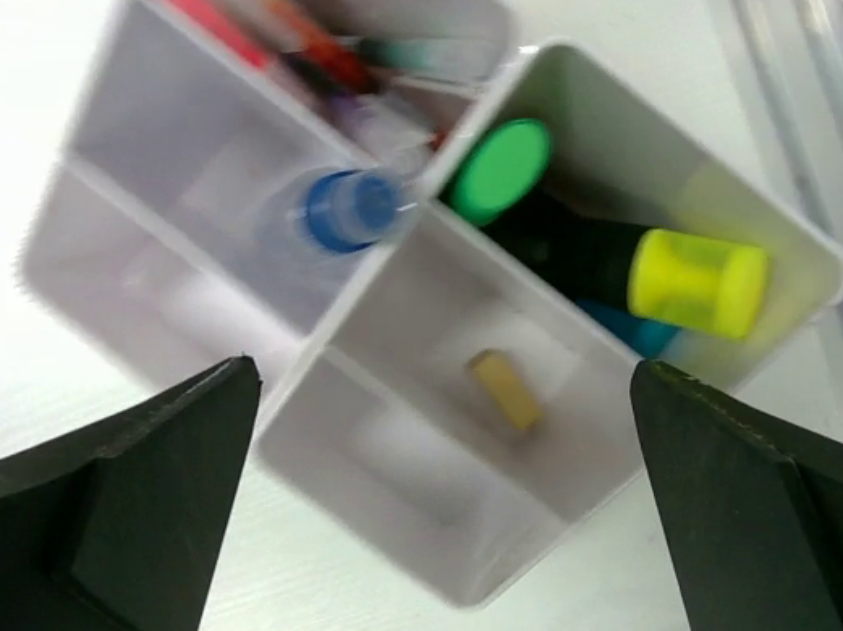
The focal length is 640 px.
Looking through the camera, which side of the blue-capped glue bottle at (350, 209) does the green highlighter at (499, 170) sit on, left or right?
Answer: right
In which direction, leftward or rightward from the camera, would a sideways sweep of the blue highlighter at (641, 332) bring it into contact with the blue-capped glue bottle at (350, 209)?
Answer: leftward
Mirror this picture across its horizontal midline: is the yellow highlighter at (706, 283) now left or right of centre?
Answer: right
